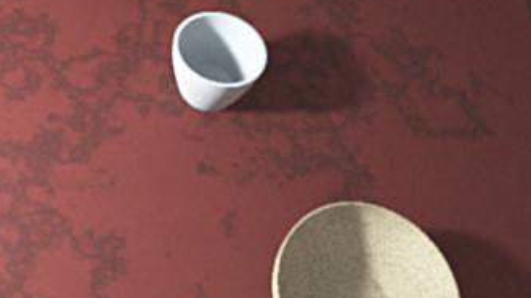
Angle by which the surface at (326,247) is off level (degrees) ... 33
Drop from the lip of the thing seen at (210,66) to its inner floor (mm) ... 59
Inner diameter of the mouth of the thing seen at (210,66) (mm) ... 82
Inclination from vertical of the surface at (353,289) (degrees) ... 90
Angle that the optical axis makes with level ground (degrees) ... 55
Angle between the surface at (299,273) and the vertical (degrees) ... 58
